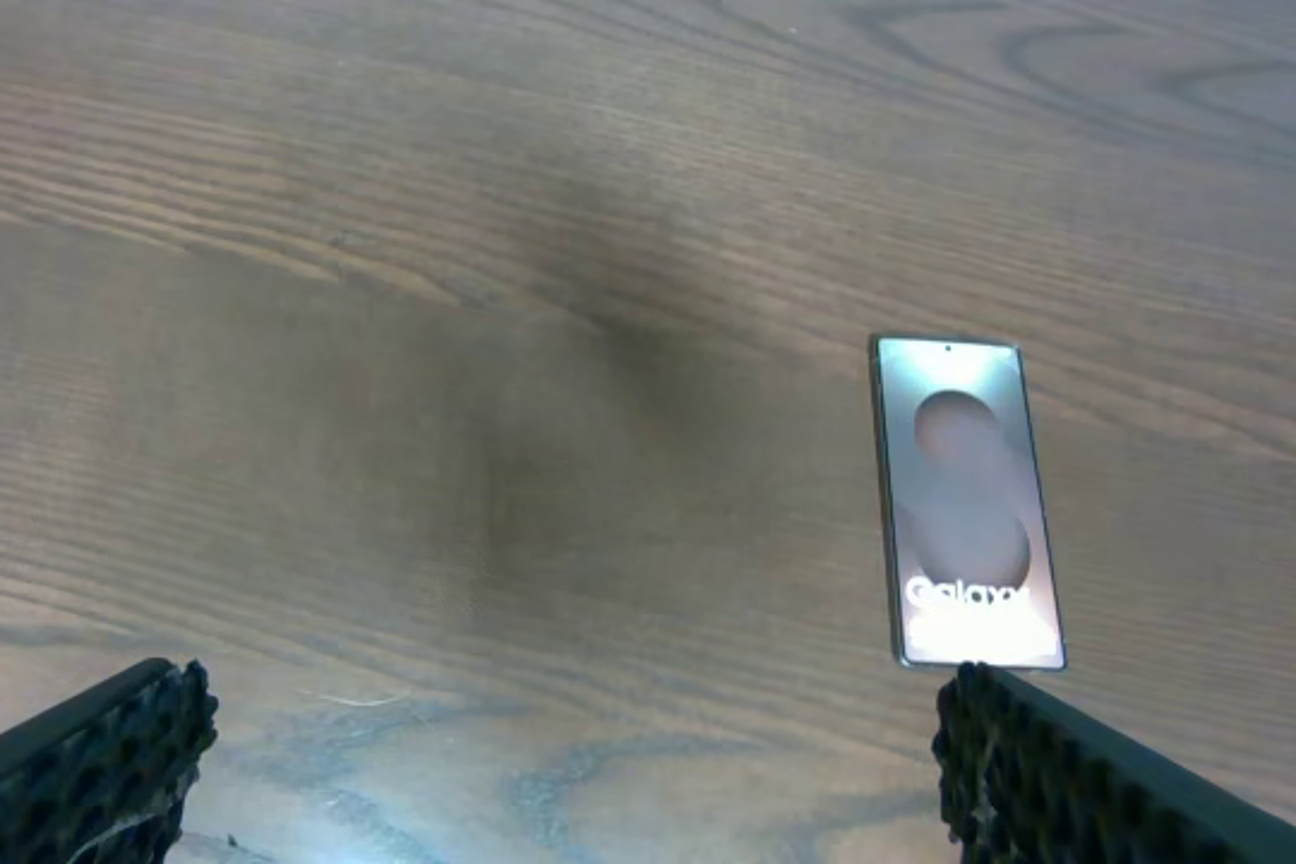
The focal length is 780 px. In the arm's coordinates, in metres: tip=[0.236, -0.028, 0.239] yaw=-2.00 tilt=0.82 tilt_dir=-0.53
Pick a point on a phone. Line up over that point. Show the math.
Phone: at (966, 531)
Going straight down, the gripper lands at: (508, 723)
Offset right in the picture ≈ 0.216 m
Offset up in the picture ≈ 0.088 m
Picture right, in the arm's axes = (cos(yaw), sin(yaw)) = (cos(-2.00), sin(-2.00)) = (-0.416, -0.909)
Picture up, in the arm's axes = (-sin(yaw), cos(yaw)) = (0.909, -0.416)
Move = offset right · picture right + offset up · picture up = 0.216 · (-0.416, -0.909) + 0.088 · (0.909, -0.416) = (-0.010, -0.233) m
Goal = tip + move = (0.236, -0.028) + (-0.010, -0.233) = (0.226, -0.261) m
Length of the move = √((-0.010)² + (-0.233)²) = 0.233 m
Already lined up (within 0.02 m)? 0.233 ≥ 0.02, so no
